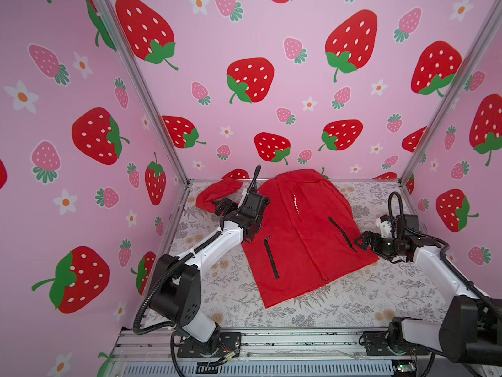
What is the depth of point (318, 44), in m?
0.794
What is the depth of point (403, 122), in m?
1.014
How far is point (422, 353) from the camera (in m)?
0.730
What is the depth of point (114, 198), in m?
0.750
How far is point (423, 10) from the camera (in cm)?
72.1
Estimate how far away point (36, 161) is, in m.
0.515
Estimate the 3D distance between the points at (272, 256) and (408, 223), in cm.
52.0
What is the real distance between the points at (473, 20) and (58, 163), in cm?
127.8
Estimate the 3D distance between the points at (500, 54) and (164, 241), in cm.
142.1
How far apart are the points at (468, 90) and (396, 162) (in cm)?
41.0
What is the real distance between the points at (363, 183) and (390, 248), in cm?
56.2
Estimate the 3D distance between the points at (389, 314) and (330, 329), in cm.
21.8
